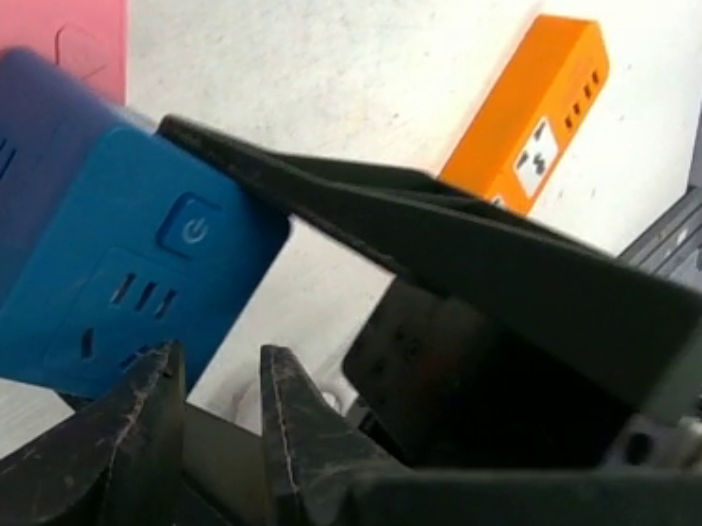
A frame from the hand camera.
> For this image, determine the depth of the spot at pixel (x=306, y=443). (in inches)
Around 3.6 inches
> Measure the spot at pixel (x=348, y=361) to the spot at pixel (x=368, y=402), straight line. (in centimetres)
Around 1.9 centimetres
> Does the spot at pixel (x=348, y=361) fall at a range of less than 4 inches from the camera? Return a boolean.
False
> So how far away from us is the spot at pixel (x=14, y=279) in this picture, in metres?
Around 0.139 metres
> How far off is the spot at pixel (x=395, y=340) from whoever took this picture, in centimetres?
Around 20.0 centimetres
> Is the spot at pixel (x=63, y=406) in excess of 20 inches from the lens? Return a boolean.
False
